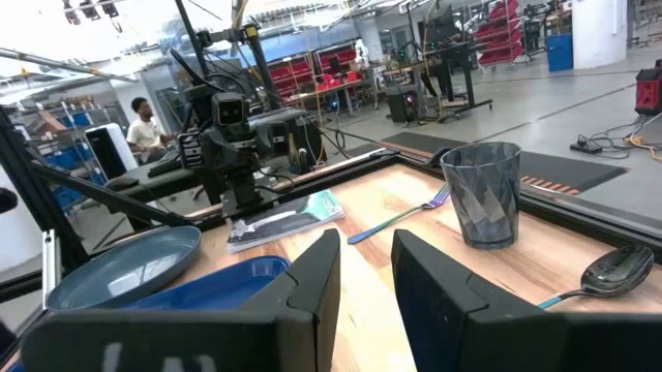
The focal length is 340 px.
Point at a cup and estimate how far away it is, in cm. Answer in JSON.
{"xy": [481, 187], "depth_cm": 37.8}
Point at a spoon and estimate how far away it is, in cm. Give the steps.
Position in the image: (617, 273)
Edge pixels: (588, 266), (604, 297)
Size in pixels = sqrt((604 - 588)^2 + (297 - 266)^2) = 35 px
Real size ≈ 3.1 cm
Distance from the camera = focal length * real size / size in pixels = 340 * 3.1 / 35 = 30.1 cm
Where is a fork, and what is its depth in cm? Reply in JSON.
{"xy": [440, 197], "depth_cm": 58.2}
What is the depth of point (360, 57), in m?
4.880
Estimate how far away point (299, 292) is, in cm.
6.6
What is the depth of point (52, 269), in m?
0.614
